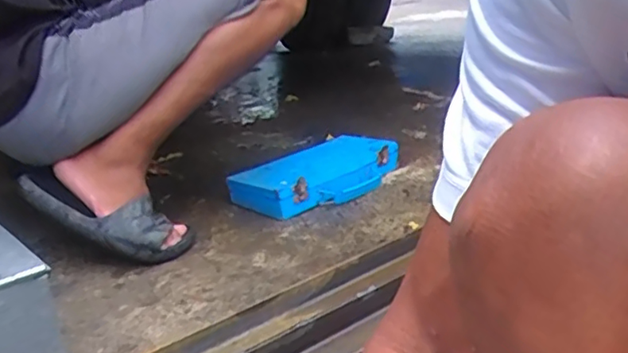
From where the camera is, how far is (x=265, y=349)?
2.041 feet

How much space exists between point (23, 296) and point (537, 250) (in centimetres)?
51.4

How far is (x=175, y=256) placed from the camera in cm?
87.0

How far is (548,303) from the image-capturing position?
0.652ft

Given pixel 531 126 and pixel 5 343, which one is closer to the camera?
pixel 531 126

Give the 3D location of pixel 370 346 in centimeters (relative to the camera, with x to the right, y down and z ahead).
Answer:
(3.4, 10.0, 35.3)

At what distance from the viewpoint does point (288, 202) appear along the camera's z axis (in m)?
0.995

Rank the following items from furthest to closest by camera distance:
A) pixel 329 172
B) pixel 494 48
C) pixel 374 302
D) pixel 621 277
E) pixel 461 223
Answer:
pixel 329 172 → pixel 374 302 → pixel 494 48 → pixel 461 223 → pixel 621 277

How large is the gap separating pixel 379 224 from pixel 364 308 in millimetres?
268

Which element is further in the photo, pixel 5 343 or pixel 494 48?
pixel 5 343

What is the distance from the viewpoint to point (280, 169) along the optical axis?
104.3cm

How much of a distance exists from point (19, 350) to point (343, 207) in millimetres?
556

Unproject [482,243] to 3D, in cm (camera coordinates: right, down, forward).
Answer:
(6.1, 2.5, 21.9)

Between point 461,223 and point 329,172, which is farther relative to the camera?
point 329,172

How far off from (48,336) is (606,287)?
0.590 m

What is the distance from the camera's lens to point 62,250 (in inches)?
34.20

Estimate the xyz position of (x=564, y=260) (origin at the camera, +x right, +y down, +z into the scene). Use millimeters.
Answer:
(80, 27, 192)

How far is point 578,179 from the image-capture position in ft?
0.640

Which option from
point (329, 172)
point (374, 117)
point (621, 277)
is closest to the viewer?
point (621, 277)

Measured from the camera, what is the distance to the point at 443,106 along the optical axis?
1.624 metres

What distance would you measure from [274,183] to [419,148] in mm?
391

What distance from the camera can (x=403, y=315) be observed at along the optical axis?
0.345m

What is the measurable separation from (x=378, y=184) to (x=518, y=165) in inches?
34.08
